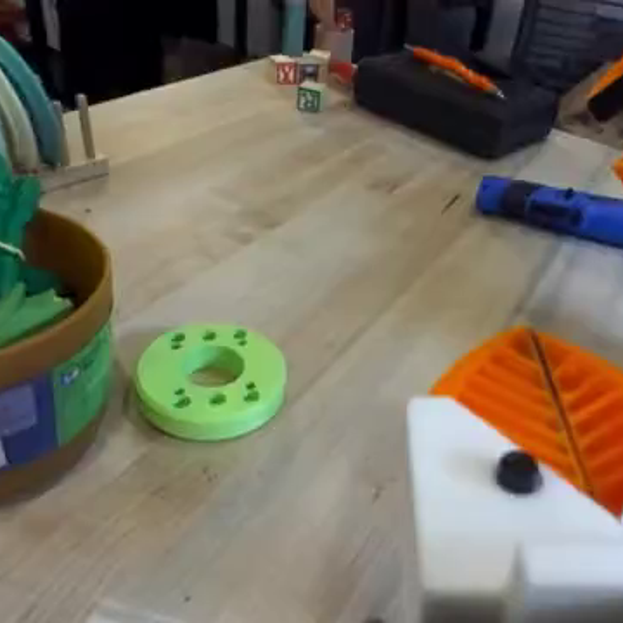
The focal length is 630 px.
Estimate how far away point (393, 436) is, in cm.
38.3
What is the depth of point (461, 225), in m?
0.627
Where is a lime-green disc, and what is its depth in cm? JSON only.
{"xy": [210, 371], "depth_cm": 40.1}
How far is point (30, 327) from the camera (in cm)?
27.5
